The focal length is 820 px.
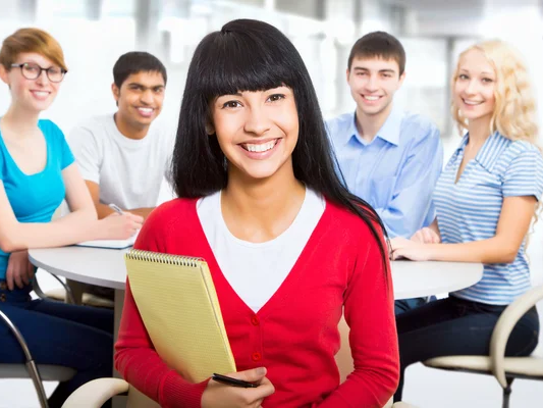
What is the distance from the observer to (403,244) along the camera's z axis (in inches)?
94.8

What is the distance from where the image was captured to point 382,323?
147 centimetres

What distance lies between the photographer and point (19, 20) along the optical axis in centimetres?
749

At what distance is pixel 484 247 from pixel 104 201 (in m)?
1.82

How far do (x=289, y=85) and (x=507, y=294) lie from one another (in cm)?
131

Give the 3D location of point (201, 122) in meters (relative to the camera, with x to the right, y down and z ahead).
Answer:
(-0.13, -0.15, 1.54)

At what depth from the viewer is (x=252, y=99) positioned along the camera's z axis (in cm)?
147

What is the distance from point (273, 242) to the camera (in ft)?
5.04

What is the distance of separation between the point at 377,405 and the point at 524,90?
1503 millimetres

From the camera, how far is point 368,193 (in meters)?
3.20

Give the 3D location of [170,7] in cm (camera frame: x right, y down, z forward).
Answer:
(-102, -199, 827)

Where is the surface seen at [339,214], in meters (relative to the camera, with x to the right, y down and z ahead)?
(0.13, 0.02, 1.55)

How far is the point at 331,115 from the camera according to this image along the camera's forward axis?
8.74 m

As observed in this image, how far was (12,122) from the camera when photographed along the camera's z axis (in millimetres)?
2649

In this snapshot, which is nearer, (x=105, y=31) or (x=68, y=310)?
(x=68, y=310)

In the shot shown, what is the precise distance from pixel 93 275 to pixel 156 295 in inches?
29.1

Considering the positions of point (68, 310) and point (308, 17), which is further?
point (308, 17)

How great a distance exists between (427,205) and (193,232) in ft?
5.78

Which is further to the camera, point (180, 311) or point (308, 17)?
point (308, 17)

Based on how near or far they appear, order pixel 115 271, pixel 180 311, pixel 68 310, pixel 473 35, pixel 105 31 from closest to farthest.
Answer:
pixel 180 311
pixel 115 271
pixel 68 310
pixel 105 31
pixel 473 35

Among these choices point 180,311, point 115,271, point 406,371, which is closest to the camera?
point 180,311

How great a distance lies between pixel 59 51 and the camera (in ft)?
9.15

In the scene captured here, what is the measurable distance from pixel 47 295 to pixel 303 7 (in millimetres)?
6419
